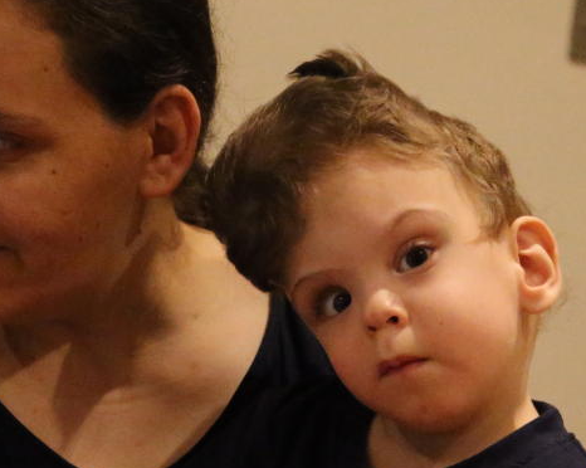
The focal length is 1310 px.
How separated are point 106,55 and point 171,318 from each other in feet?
0.96

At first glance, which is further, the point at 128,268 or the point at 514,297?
the point at 128,268

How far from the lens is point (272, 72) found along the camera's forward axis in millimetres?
1877

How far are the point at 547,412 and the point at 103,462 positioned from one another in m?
0.38

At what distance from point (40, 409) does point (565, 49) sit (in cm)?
125

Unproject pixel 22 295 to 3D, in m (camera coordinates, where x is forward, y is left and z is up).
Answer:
(1.03, 0.22, -0.05)

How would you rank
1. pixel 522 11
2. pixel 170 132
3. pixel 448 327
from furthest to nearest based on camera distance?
pixel 522 11 > pixel 170 132 > pixel 448 327

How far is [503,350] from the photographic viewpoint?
0.96 m

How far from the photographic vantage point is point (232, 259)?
1.09 metres

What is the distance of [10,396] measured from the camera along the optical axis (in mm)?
1108

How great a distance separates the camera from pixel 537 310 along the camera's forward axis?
3.29ft

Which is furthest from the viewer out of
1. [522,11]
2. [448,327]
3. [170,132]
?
[522,11]

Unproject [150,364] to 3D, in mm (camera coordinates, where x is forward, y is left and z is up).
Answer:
(1184, 130, -118)

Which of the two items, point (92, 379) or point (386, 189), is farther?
point (92, 379)

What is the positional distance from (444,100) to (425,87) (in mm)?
36

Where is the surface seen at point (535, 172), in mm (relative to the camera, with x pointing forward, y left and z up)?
(2094, -377, 94)

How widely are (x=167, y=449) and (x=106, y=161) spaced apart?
10.7 inches

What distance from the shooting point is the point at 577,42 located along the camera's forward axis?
2.11 metres

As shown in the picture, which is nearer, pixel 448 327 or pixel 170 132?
pixel 448 327

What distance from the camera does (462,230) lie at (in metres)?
0.96

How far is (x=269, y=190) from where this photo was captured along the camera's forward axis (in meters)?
1.01

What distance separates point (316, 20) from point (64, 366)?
0.89 m

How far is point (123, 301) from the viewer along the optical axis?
1.19 m
